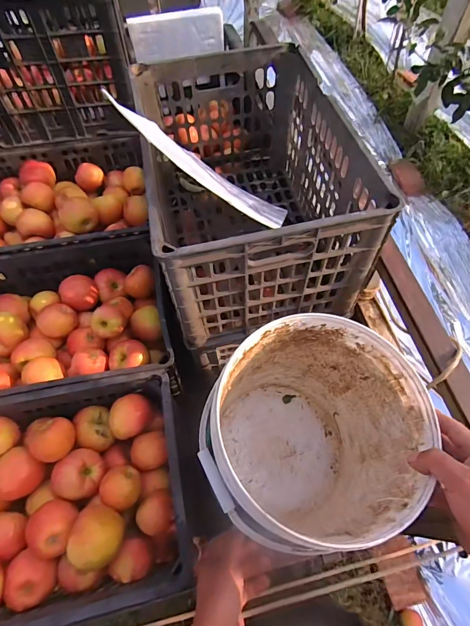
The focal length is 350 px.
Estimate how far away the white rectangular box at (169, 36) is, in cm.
110.1
